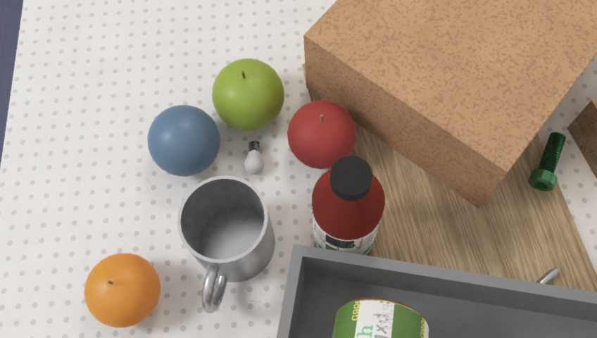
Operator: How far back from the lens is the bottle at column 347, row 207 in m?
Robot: 0.427
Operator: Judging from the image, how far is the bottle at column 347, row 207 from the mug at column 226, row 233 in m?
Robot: 0.184
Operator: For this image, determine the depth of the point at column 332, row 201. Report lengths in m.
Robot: 0.430
